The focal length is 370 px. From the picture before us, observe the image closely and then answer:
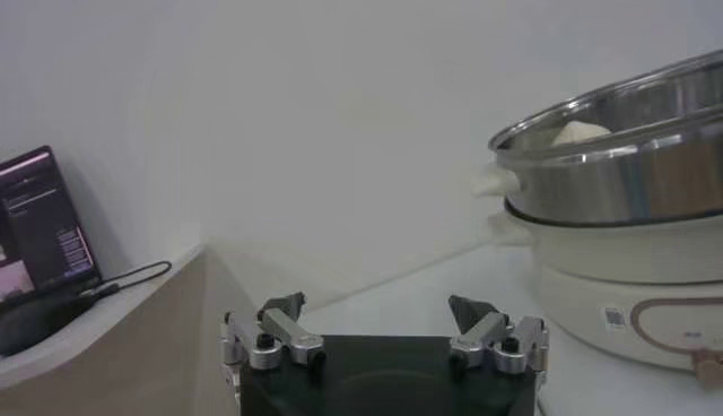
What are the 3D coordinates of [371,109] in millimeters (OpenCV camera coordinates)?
(13, -173, 644)

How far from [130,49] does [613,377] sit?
80.9cm

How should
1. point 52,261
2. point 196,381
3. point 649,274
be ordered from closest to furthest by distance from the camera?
point 649,274
point 52,261
point 196,381

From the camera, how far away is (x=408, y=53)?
623mm

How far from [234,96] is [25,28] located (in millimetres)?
357

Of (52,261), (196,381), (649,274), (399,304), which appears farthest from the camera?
(196,381)

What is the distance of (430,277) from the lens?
651 millimetres

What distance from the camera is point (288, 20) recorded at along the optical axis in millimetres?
614

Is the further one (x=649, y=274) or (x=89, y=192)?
(x=89, y=192)

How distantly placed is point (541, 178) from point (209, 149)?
54.7 centimetres

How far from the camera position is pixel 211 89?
0.637 metres

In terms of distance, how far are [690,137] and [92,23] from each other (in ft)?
2.663

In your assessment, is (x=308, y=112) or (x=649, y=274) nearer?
(x=649, y=274)

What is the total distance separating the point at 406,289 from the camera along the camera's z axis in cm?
64.3

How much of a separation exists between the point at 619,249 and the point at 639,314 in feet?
0.213

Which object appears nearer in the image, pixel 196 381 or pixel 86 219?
pixel 86 219

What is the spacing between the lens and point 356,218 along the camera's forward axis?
0.685 m

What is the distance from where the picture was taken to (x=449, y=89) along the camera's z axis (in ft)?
2.084

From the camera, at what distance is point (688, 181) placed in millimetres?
263

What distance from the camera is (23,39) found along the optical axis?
0.618 m

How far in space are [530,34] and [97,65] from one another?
733 millimetres

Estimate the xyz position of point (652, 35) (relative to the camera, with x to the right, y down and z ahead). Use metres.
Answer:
(0.477, -0.286, 0.606)

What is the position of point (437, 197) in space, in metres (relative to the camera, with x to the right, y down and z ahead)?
(0.135, -0.022, 0.675)
